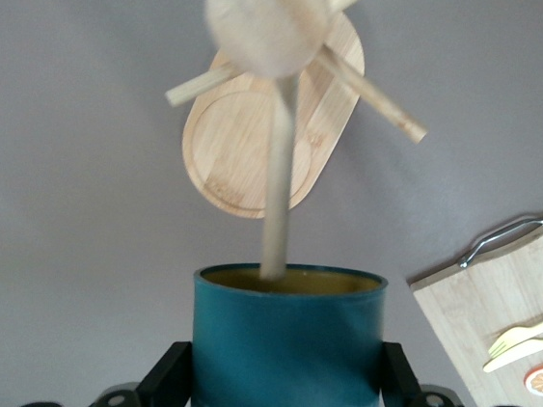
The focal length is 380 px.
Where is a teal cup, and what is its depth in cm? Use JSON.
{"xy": [285, 349], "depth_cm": 10.9}
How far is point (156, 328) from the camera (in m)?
0.48
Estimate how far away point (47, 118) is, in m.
0.37
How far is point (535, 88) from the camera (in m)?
0.35
